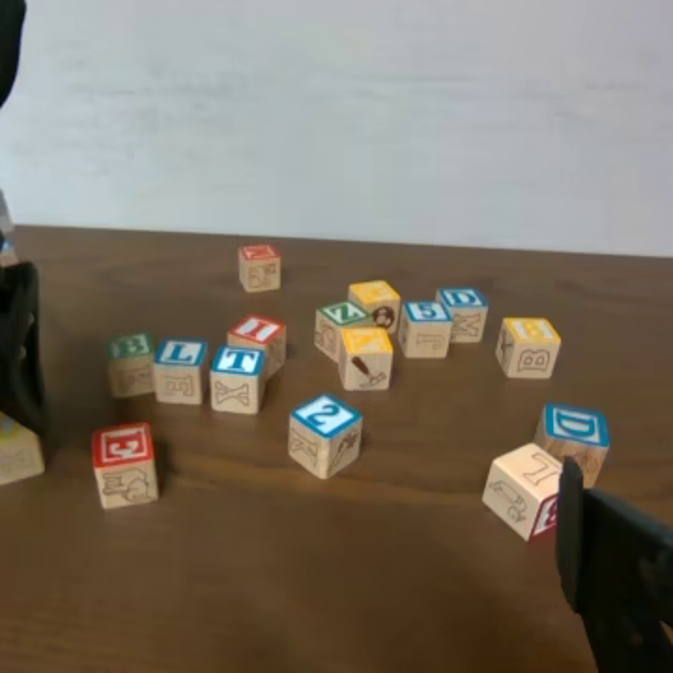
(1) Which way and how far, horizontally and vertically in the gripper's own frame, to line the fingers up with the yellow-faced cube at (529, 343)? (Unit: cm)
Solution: Right: 18.4 centimeters, down: 10.1 centimeters
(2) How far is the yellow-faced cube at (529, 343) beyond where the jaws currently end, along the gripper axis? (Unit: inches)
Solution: Around 11.5 inches
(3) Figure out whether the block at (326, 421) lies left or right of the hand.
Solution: Right
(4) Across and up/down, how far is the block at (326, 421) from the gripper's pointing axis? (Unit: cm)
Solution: Right: 4.0 centimeters, down: 10.8 centimeters
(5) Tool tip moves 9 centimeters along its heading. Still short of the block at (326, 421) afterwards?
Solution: Yep
